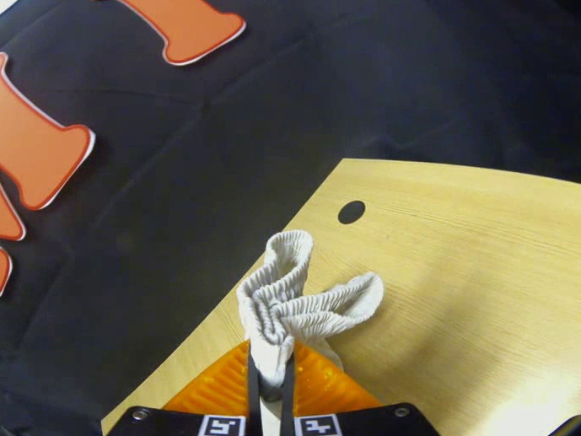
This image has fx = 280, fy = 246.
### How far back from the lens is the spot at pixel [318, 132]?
55.4 cm

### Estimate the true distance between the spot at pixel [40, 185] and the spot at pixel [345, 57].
63.0 cm

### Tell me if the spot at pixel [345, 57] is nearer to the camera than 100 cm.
yep

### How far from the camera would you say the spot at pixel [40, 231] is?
26.8 cm

